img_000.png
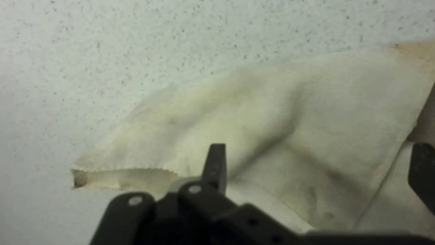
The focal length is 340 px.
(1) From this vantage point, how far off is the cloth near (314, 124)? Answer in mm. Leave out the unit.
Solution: 205
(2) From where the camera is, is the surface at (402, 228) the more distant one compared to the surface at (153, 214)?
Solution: yes
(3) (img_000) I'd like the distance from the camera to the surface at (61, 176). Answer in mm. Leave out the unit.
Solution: 371
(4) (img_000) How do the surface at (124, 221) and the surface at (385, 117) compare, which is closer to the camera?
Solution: surface at (124, 221)
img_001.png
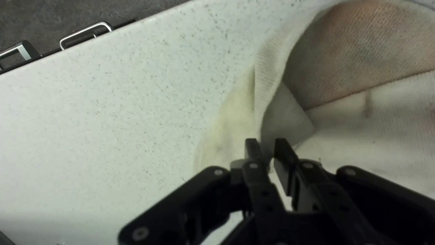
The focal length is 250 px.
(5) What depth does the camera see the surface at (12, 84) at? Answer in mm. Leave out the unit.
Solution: 302
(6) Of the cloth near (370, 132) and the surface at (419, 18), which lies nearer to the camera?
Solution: surface at (419, 18)
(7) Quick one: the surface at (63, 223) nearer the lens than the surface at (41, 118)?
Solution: no
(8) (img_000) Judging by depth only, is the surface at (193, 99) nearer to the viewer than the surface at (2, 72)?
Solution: yes
